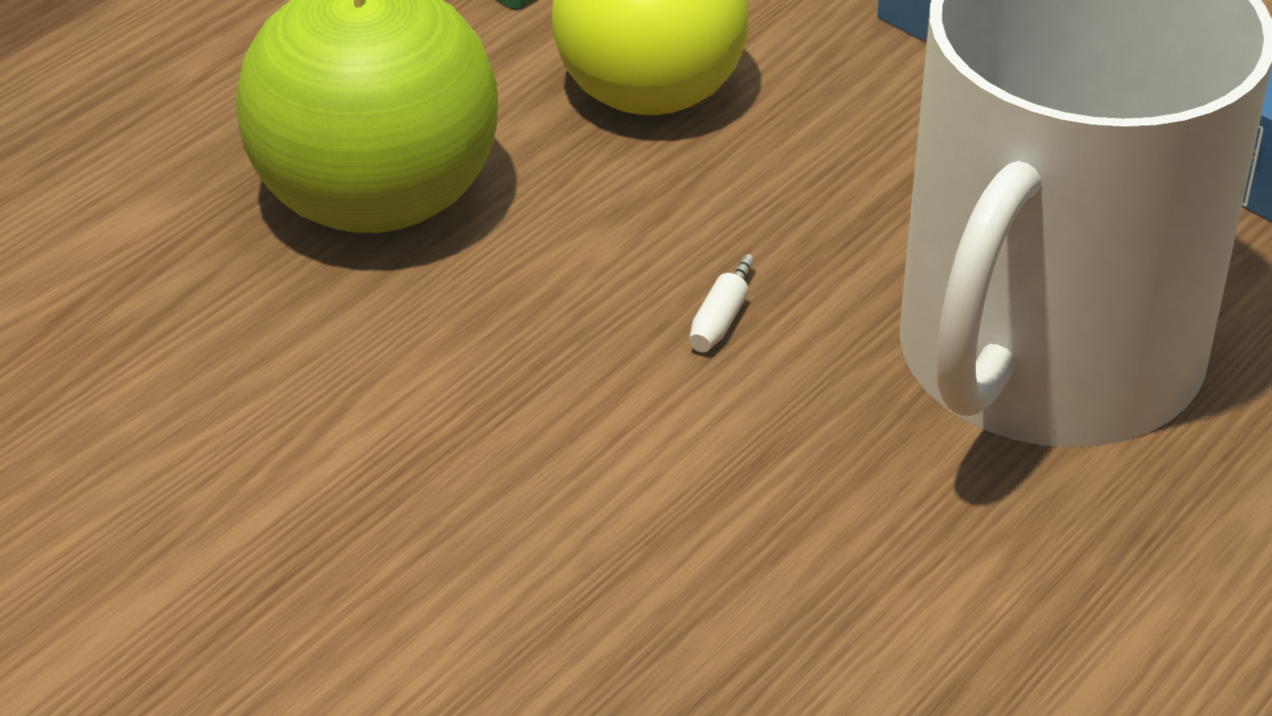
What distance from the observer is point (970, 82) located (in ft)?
1.979

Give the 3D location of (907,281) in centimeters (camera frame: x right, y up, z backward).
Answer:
(7.6, 2.1, -67.8)

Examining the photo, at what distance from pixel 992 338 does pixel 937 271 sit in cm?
2.3

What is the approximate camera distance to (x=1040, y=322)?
0.635m

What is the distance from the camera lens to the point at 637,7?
2.408 feet

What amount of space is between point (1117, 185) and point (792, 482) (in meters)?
0.120

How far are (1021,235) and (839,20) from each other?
0.697 feet

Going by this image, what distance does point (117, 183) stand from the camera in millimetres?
749

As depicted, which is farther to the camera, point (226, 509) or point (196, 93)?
point (196, 93)

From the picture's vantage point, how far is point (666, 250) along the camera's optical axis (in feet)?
2.379

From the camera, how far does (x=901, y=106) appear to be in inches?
30.61

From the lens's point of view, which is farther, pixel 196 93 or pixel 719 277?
pixel 196 93

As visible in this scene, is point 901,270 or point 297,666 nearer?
point 297,666

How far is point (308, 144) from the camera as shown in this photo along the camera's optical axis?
0.686 m

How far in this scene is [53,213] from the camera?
0.738 m

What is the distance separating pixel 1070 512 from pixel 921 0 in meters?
0.219

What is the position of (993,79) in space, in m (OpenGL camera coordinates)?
(0.100, 0.078, -0.677)
